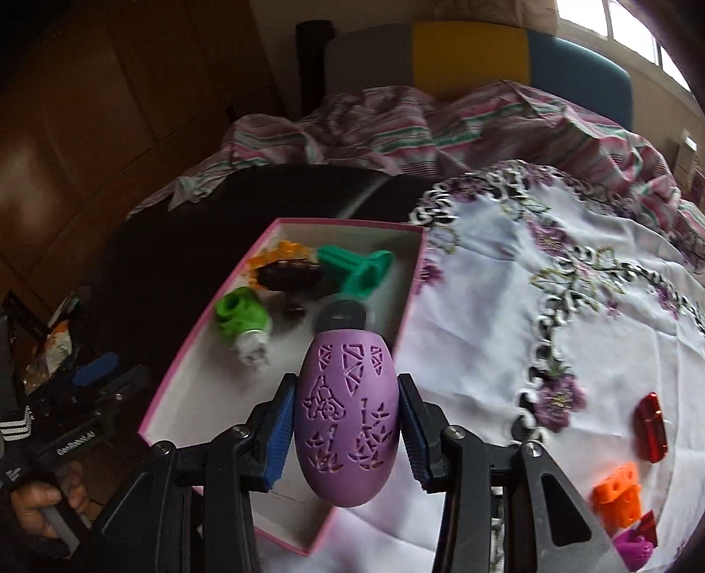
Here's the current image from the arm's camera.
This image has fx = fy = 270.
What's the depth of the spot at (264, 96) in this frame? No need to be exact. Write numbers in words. One thousand seventy-four millimetres.
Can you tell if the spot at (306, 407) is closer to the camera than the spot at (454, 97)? Yep.
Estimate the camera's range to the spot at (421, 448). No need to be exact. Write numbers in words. Seventy-three millimetres.
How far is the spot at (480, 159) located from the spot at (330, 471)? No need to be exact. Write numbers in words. Six hundred seven millimetres.
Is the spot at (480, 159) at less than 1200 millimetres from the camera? Yep.
